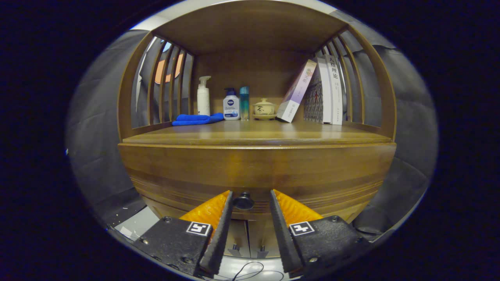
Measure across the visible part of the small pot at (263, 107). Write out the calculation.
True size ≈ 6.9 cm
Edge pixels: (253, 106), (274, 106)
Size in pixels = 274 − 253 = 21 px
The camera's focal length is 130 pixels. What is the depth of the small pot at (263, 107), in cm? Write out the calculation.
Depth = focal length × true size ÷ size in pixels = 130 × 6.9 ÷ 21 = 42.7 cm
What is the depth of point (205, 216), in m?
0.083
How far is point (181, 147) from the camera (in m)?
0.137
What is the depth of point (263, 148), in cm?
13.1
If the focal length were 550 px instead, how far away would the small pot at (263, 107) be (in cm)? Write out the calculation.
Depth = focal length × true size ÷ size in pixels = 550 × 6.9 ÷ 21 = 180.7 cm
